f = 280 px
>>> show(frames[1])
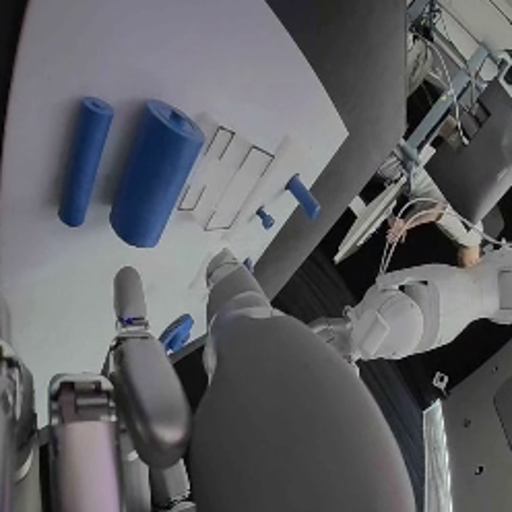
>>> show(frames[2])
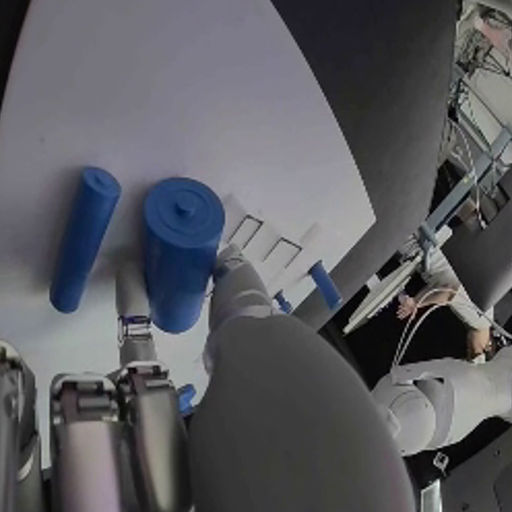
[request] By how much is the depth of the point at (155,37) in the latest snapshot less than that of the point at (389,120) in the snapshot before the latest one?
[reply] 44 cm
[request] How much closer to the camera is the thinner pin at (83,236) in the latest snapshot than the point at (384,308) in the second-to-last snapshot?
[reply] 32 cm
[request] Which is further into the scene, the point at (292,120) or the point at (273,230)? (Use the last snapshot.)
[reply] the point at (273,230)
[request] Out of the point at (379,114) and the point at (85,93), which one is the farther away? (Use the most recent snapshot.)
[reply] the point at (379,114)
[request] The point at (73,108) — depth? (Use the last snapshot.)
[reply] ~7 cm
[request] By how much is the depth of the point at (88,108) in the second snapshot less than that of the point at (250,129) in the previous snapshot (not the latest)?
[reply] 14 cm
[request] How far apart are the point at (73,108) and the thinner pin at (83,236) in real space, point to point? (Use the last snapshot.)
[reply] ~3 cm
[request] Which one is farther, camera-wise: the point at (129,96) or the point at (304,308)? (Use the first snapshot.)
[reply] the point at (304,308)
